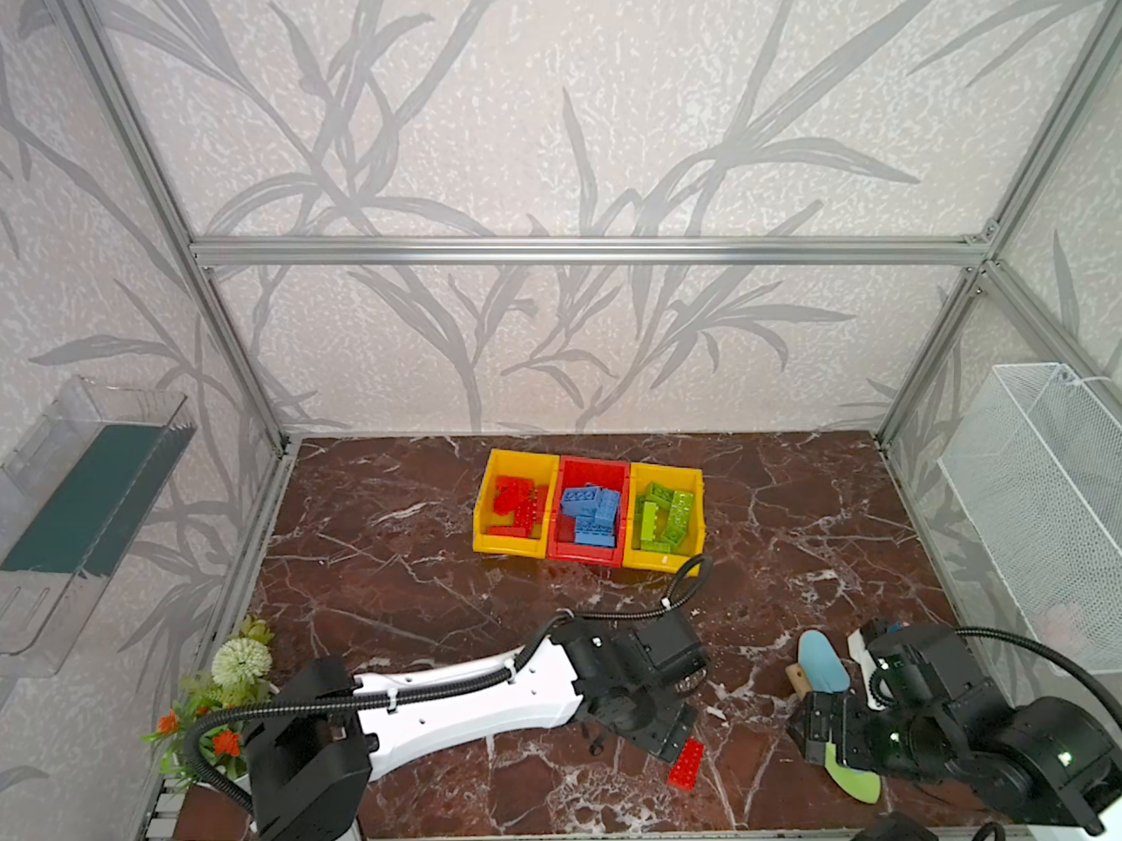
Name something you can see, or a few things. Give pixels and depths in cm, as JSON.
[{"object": "green lego near blue pile", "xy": [680, 509], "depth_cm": 109.0}, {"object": "red lego", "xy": [530, 514], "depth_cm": 108.5}, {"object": "red middle bin", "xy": [573, 472], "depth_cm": 111.2}]
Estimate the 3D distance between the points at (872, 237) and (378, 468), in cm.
90.3
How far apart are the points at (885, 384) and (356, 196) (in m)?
0.96
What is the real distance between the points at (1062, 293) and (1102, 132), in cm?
19.0
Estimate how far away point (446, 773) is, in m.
0.84
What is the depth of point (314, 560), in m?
1.06
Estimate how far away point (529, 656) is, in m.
0.53
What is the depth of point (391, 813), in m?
0.81
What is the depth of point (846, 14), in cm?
75.7
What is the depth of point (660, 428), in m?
1.26
